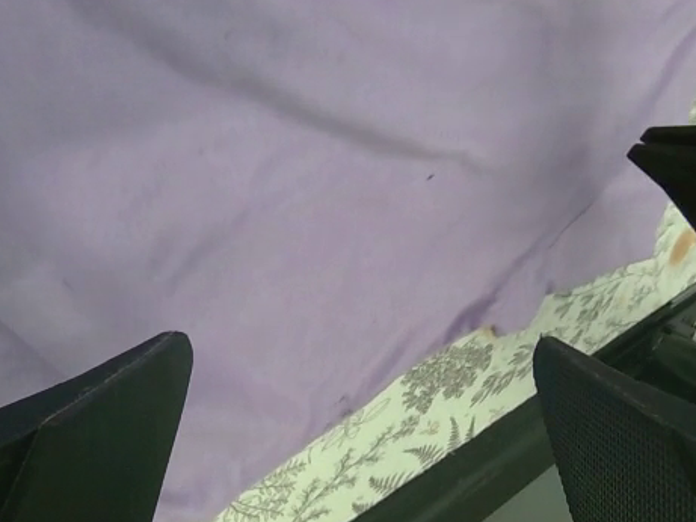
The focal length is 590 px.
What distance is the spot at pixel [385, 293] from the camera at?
12.1 inches.
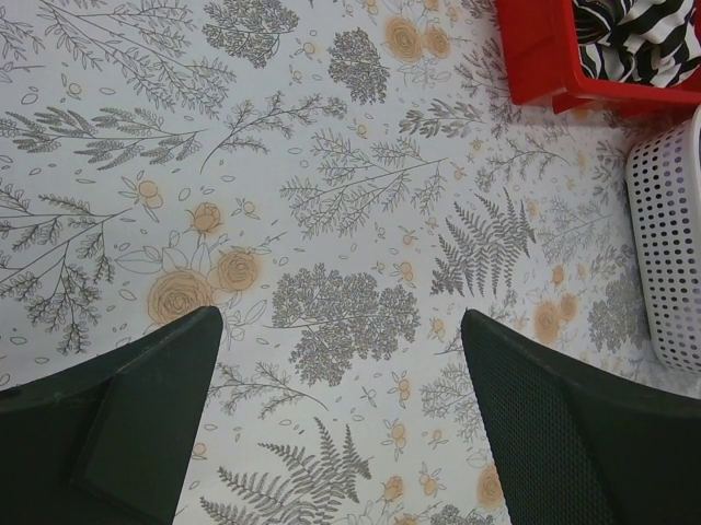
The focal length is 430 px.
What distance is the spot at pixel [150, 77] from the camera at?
10.4 inches.
